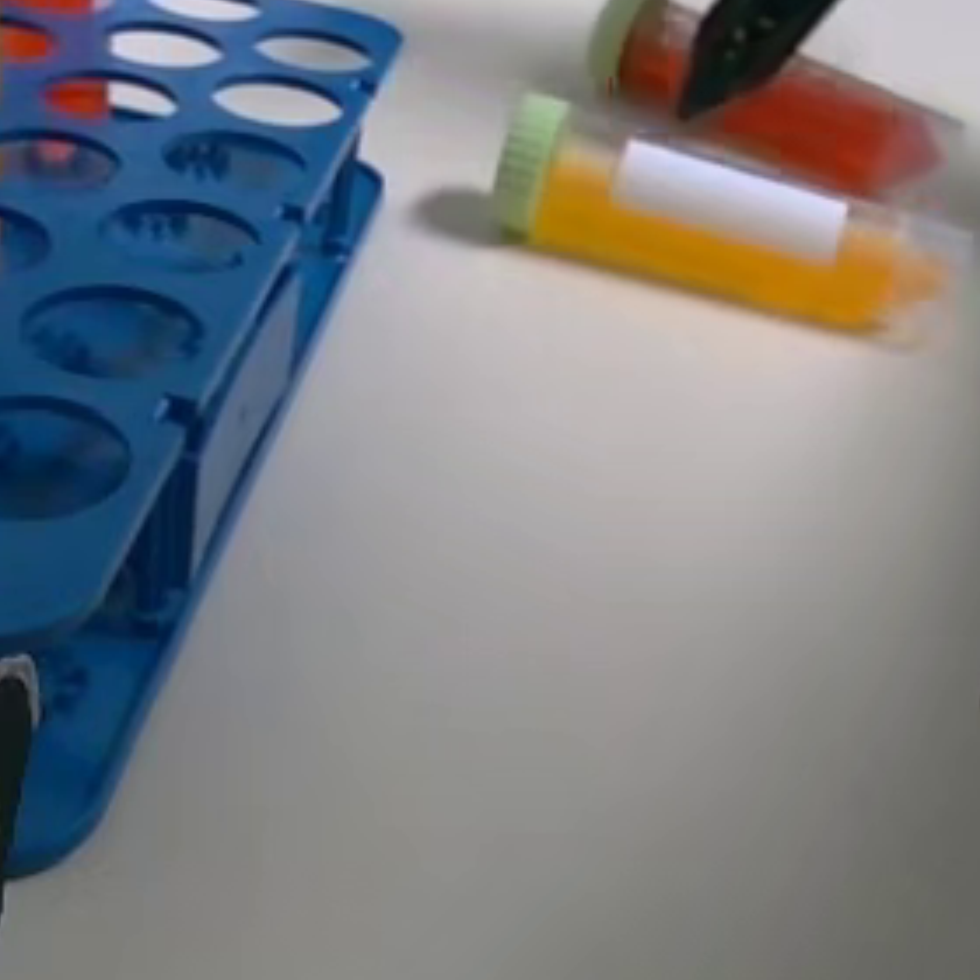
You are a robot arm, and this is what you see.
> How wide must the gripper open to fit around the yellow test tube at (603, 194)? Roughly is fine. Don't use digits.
Three centimetres
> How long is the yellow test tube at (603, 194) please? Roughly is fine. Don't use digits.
Eleven centimetres
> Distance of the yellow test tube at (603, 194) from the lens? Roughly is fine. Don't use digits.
Thirty-five centimetres
